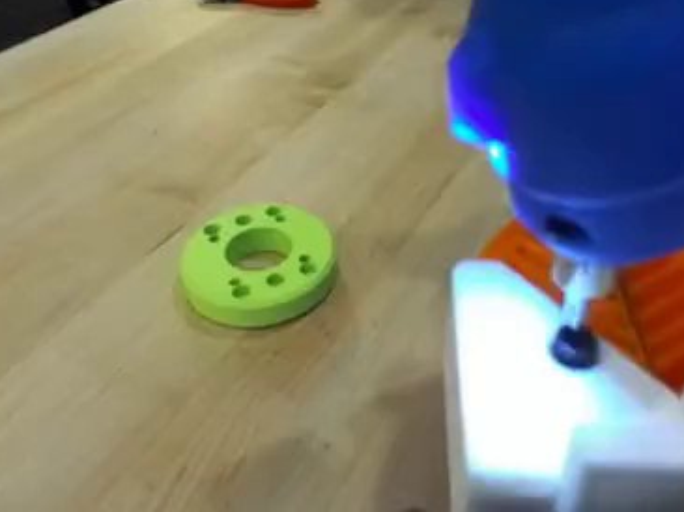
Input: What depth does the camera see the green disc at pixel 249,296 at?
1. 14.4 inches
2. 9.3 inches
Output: 1. 14.4 inches
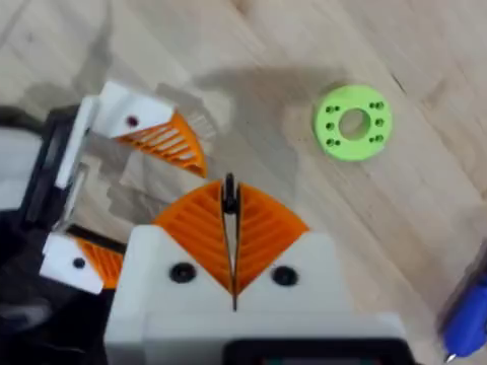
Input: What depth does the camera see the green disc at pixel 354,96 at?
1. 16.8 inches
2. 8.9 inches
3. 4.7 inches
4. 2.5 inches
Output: 1. 16.8 inches
